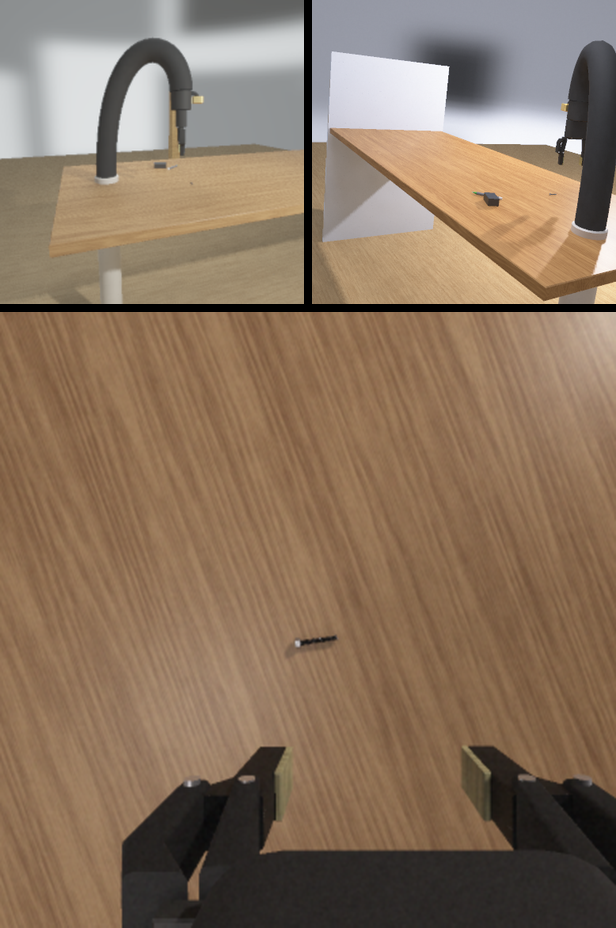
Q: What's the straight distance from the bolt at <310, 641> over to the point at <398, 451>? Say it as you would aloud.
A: thirteen centimetres
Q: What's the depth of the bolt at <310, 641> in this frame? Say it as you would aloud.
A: twenty-eight centimetres
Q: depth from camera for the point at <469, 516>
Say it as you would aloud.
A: twenty-eight centimetres
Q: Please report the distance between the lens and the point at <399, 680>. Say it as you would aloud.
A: twenty-eight centimetres
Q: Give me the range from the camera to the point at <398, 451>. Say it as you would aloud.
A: twenty-eight centimetres
